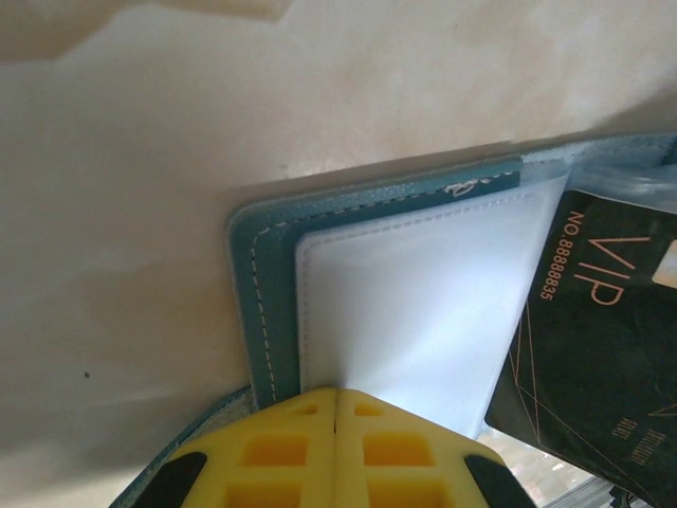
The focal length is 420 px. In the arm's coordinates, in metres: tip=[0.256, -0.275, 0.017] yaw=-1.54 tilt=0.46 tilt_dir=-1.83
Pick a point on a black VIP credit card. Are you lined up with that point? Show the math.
Black VIP credit card: pixel (592, 339)
Spot straight below the gripper: (324, 389)
Offset right in the picture ≈ 0.061 m
Offset up in the picture ≈ 0.010 m
Picture right, in the arm's axes = (cos(yaw), sin(yaw)) = (cos(-1.54), sin(-1.54)) = (0.031, -1.000)
Picture up, in the arm's axes = (-sin(yaw), cos(yaw)) = (1.000, 0.031)
Move = offset right × picture right + offset up × picture up = 0.061 × (0.031, -1.000) + 0.010 × (1.000, 0.031) = (0.012, -0.061) m
Target = tip + move = (0.256, -0.275) + (0.012, -0.061) = (0.268, -0.336) m
Length of the move = √(0.012² + (-0.061)²) = 0.062 m
Lined up (within 0.02 m)? 0.062 ≥ 0.02, so no
